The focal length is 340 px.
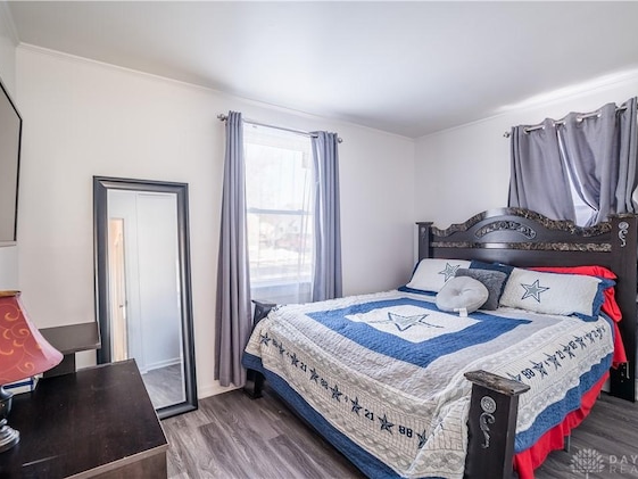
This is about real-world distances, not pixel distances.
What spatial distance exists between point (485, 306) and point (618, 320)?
91cm

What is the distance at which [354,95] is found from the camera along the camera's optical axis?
2.75 meters

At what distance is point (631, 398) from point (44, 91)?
449 cm

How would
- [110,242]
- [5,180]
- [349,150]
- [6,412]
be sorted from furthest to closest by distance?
[349,150], [110,242], [5,180], [6,412]

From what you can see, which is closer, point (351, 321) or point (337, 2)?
point (337, 2)

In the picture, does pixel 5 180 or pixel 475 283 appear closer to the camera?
pixel 5 180

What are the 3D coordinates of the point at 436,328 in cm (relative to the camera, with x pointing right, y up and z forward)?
(73, -55, 205)

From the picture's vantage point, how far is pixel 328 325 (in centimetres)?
215

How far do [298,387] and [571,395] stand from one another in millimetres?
1492

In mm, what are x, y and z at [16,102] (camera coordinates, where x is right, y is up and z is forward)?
(-1771, 801, 2042)

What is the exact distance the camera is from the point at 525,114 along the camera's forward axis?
300cm

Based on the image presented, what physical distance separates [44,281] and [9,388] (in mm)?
970

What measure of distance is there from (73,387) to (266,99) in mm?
2364

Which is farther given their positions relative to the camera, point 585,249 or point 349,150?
point 349,150

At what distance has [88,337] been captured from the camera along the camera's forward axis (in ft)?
5.59

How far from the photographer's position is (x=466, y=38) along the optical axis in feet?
6.28

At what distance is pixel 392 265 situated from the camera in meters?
3.88

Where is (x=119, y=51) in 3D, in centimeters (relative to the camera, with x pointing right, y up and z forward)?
(-124, 117, 215)

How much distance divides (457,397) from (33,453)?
54.5 inches

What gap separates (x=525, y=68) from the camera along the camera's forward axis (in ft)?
7.48

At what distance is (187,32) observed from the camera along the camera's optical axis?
75.9 inches

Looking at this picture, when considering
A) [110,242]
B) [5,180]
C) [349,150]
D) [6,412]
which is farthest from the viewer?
[349,150]

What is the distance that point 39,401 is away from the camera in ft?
4.10
